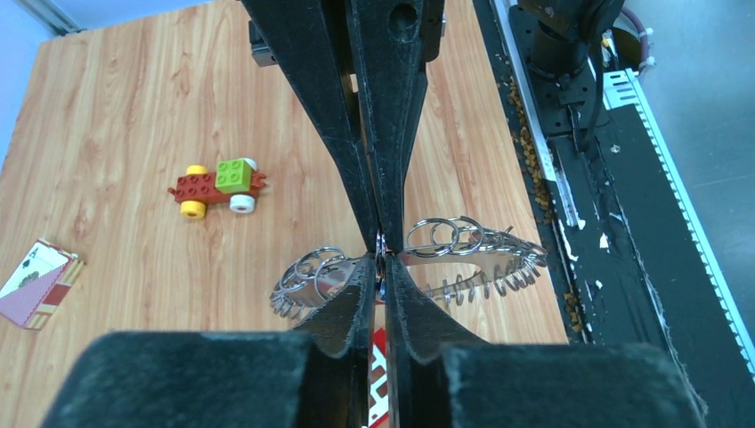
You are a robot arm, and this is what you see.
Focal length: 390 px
[request] gripper to the toy car: go left or go right? Return JSON.
[reply] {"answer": "left"}
[request] Measured only along the gripper's pointing direction, how far away from the fingertips is the toy car (meters)? Return JSON.
[reply] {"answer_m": 0.215}
